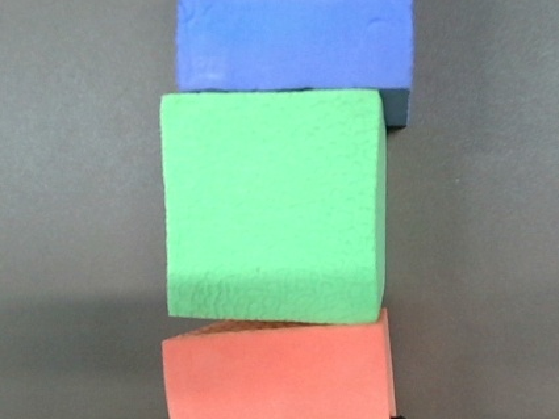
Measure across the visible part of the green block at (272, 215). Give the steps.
Real span ≈ 5.8 cm
Endpoints: (272, 92), (272, 319)
Span in the image = 319 − 92 = 227 px
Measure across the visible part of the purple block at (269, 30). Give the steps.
Real span ≈ 6.0 cm
Endpoints: (178, 30), (412, 30)
Span in the image = 412 − 178 = 234 px
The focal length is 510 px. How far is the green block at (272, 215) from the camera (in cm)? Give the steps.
Distance from the camera = focal length × real span ÷ span in the image = 510 × 5.8 ÷ 227 = 13.0 cm
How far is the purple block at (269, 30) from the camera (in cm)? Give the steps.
Distance from the camera = focal length × real span ÷ span in the image = 510 × 6.0 ÷ 234 = 13.1 cm
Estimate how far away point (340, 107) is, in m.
0.13
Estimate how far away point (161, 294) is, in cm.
20.0
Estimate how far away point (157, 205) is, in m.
0.20
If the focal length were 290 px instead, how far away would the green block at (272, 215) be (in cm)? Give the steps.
Distance from the camera = focal length × real span ÷ span in the image = 290 × 5.8 ÷ 227 = 7.4 cm
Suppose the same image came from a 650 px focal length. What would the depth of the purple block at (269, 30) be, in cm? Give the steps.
Distance from the camera = focal length × real span ÷ span in the image = 650 × 6.0 ÷ 234 = 16.7 cm
